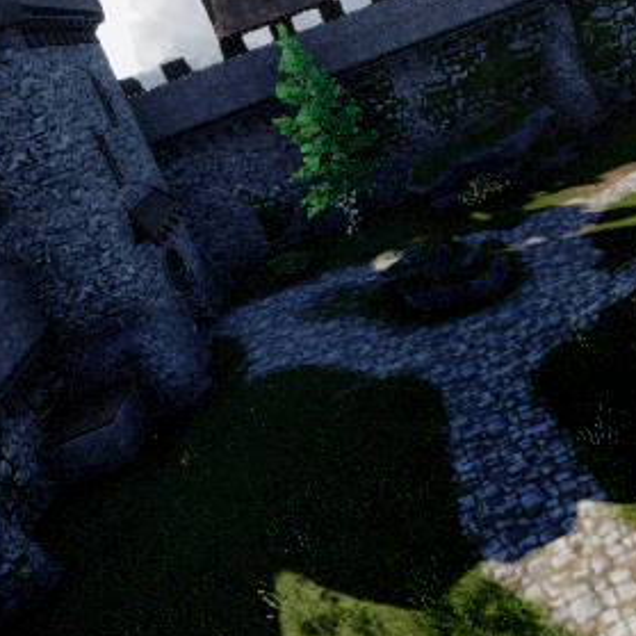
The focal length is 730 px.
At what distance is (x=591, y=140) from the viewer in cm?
3480

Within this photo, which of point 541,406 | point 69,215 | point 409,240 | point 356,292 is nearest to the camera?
point 541,406

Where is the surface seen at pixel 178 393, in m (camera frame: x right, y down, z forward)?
(-4.58, 2.25, 26.89)

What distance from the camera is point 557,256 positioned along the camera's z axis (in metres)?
24.4

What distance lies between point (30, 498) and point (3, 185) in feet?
32.0

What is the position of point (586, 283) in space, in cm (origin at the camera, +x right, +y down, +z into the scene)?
(775, -103, 2035)

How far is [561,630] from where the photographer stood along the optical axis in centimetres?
1289

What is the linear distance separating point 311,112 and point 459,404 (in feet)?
50.3

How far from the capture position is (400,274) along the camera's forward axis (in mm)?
25397

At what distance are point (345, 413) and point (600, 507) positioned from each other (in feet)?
28.0

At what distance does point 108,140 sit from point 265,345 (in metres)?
10.1

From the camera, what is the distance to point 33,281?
1043 inches

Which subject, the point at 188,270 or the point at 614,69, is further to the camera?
the point at 614,69

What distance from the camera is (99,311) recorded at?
26971 mm

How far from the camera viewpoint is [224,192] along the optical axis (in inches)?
1561

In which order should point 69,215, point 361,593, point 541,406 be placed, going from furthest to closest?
point 69,215 → point 541,406 → point 361,593

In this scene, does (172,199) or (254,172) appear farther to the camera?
(254,172)

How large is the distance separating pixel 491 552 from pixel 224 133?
94.5 feet

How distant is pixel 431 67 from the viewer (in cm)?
3716

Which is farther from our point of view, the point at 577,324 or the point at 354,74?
the point at 354,74

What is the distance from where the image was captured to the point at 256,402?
24479 millimetres

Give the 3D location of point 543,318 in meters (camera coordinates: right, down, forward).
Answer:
(6.43, -0.09, 20.39)

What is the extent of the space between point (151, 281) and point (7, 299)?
16.7 feet
